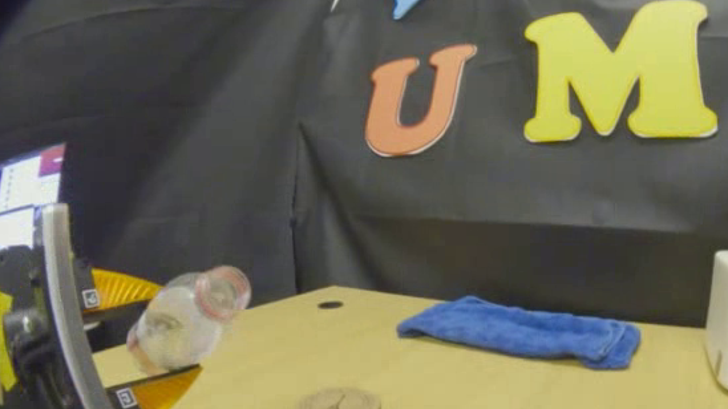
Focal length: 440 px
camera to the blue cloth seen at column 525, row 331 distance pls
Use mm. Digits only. 588
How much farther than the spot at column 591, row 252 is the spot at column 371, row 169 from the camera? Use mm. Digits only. 474
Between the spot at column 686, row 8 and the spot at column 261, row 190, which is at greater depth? spot at column 261, row 190
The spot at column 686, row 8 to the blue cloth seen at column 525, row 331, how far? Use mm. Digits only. 714
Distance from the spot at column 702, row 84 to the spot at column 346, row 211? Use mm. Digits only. 935
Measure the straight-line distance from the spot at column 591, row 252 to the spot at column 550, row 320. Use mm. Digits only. 183
